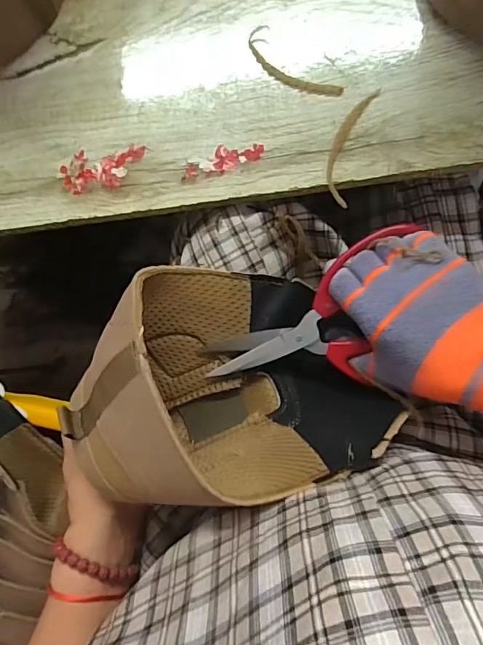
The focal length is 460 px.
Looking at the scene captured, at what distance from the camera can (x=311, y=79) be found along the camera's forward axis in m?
0.36

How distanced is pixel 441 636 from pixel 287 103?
13.68 inches

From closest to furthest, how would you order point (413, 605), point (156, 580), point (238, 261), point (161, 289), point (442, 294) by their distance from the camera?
point (413, 605) → point (156, 580) → point (442, 294) → point (161, 289) → point (238, 261)

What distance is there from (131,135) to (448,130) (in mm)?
247

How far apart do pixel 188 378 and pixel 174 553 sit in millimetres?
130

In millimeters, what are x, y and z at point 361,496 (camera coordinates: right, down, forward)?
(61, 89, 235)

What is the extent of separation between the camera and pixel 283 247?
38.2 cm

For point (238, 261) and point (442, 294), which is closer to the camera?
point (442, 294)

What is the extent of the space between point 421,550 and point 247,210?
0.27 m

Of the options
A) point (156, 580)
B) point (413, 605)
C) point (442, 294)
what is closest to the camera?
point (413, 605)

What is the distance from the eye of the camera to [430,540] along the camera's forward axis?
0.19m

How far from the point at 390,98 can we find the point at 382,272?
14.5cm

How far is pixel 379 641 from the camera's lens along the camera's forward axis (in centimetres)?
15.3

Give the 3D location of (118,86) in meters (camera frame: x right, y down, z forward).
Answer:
(-0.101, -0.194, 0.376)

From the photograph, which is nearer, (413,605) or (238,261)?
(413,605)

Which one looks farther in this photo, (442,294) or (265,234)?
(265,234)

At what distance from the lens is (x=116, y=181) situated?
37.2 centimetres

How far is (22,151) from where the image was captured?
382mm

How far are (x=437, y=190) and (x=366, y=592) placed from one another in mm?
332

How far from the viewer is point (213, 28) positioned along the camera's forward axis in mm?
369

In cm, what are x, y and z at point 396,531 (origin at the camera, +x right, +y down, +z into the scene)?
(6.8, 9.2, 20.0)

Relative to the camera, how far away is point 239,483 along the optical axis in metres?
0.27

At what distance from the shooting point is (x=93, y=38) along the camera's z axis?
383 millimetres
